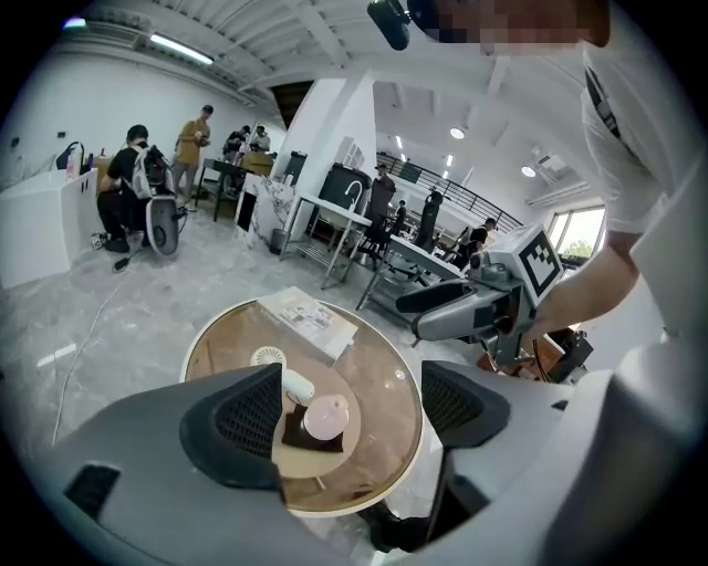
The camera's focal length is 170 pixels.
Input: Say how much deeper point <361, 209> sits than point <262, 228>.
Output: ~0.30 metres
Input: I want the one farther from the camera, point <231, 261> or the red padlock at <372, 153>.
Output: The camera can't see the red padlock from here.
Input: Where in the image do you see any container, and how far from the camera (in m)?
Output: <326, 419>, 0.24 metres
